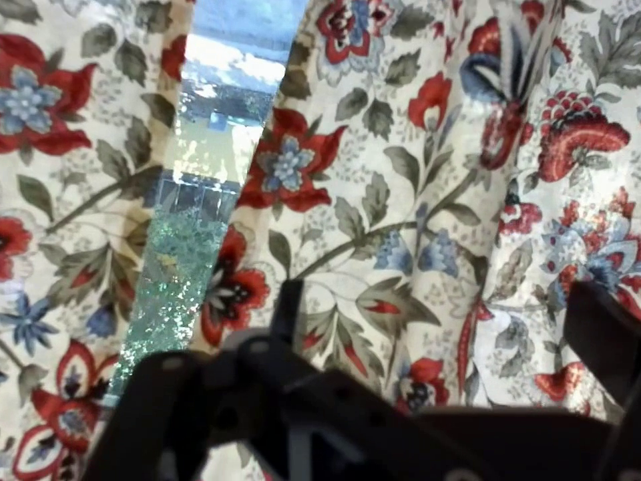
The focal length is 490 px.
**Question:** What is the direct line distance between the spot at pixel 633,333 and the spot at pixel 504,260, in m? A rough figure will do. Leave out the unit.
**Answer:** 0.08

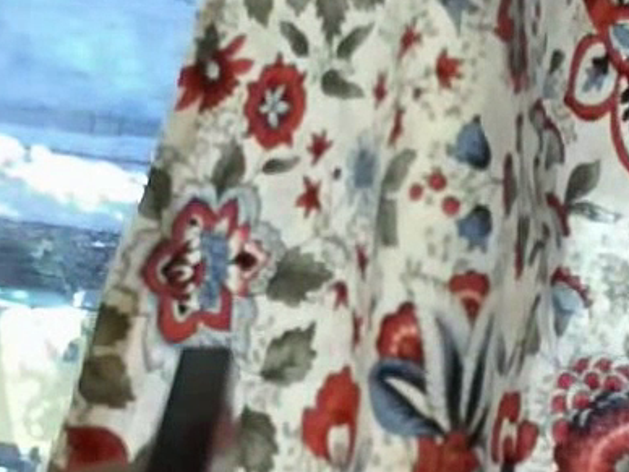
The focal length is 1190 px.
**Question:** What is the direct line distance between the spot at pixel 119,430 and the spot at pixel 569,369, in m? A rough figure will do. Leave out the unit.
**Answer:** 0.10

